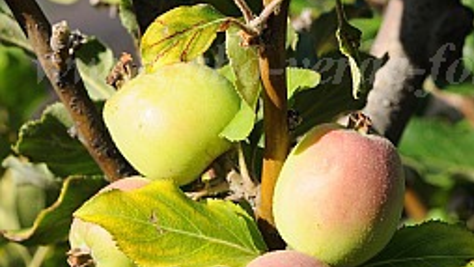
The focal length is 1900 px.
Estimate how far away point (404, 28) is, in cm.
88.9
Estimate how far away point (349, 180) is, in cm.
60.3
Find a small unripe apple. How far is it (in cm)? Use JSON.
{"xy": [340, 195], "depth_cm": 59.8}
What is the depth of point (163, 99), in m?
0.636
